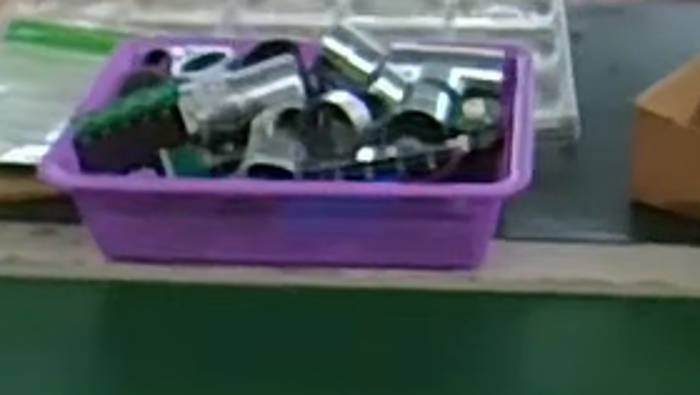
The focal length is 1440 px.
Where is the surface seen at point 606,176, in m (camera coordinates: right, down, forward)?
(0.169, -0.014, 0.943)

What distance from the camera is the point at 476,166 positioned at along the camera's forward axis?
803mm

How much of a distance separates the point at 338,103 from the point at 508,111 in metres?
0.11

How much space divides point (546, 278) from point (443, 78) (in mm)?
142

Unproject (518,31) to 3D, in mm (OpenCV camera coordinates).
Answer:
(132, -130, 1113)

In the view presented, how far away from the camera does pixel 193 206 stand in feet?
2.68

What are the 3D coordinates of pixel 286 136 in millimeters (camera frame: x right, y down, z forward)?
(-36, -35, 824)

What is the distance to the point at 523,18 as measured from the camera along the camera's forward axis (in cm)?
113.9

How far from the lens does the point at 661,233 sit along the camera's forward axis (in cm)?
90.1

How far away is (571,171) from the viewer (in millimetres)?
959

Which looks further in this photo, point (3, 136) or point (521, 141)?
point (3, 136)

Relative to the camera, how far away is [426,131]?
854 mm

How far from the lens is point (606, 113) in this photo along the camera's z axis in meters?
0.99

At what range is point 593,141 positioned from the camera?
97.0 cm

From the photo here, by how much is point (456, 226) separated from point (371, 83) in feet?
0.36

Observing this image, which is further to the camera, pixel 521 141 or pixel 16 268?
pixel 16 268

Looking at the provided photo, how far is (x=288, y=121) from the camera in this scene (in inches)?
32.59

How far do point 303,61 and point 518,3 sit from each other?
0.34 metres

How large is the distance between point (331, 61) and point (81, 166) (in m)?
0.16

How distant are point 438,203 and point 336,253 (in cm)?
6.6
